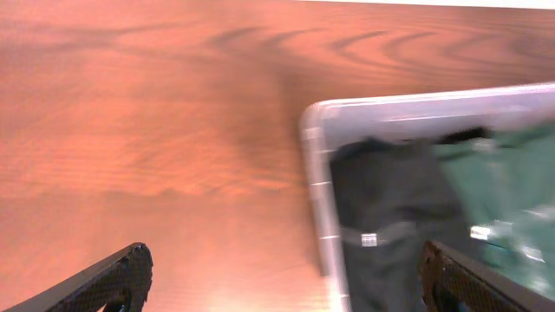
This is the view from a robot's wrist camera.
Point (502, 26) and point (77, 116): which is further from the camera?
a) point (502, 26) b) point (77, 116)
Answer: a
Quick sanity check: point (91, 276) more than 30 mm out from the camera?
a) Yes b) No
Answer: a
Find the depth of point (285, 115).
a) 1070 mm b) 686 mm c) 439 mm d) 281 mm
Answer: c
Could you tell me how far apart point (77, 116) and point (285, 115) really are?
a) 313 mm b) 93 mm c) 170 mm
Answer: a
Which is nearer to us in this shot, point (157, 119) or point (366, 143)?
a) point (157, 119) b) point (366, 143)
Answer: b
Has point (370, 91) got more than 200 mm of space between it and the camera?
a) No b) Yes
Answer: b
Give an estimate of the distance between point (502, 26) and point (370, 91).
a) 306 mm b) 623 mm
Answer: a
